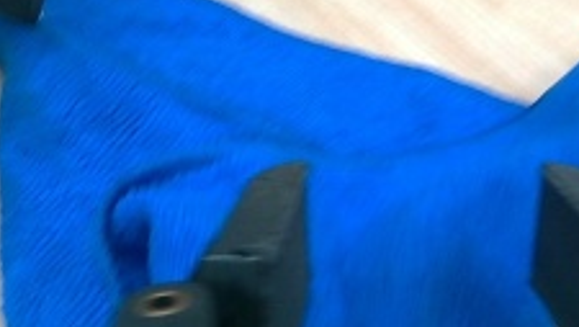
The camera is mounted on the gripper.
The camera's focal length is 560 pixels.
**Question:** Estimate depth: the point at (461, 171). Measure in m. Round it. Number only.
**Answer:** 0.15

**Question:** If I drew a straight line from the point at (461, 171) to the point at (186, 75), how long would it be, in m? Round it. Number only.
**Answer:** 0.10

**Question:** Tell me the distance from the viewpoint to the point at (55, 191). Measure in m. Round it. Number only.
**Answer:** 0.17

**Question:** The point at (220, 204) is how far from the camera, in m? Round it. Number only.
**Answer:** 0.16

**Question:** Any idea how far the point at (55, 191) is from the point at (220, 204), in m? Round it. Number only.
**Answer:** 0.05

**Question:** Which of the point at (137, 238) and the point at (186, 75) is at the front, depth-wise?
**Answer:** point at (137, 238)

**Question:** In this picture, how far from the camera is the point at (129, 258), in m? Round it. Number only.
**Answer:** 0.16

